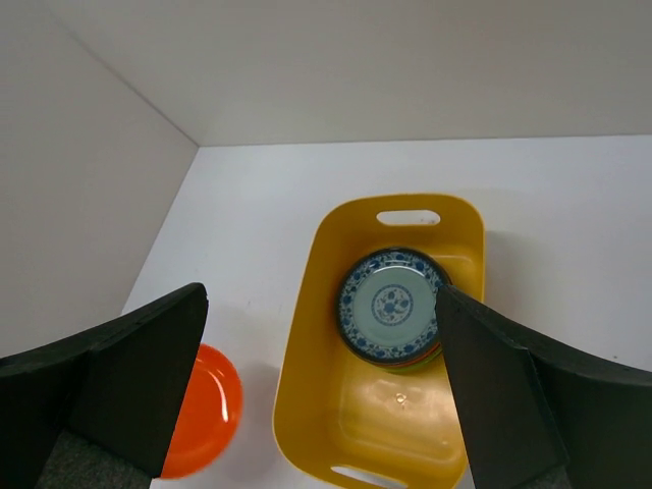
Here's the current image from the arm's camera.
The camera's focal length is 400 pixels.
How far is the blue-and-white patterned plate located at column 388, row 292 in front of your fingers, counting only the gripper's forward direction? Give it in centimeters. 20.2 cm
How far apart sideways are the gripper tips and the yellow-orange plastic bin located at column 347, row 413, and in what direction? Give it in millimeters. right 22 mm
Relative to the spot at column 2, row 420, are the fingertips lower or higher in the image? higher
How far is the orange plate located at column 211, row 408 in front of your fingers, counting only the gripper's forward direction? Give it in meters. 0.075 m
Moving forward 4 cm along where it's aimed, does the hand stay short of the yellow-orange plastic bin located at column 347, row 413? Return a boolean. true
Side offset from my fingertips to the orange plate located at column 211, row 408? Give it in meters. left 0.146 m
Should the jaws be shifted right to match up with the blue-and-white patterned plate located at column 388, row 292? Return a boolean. true
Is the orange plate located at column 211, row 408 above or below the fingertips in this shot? below
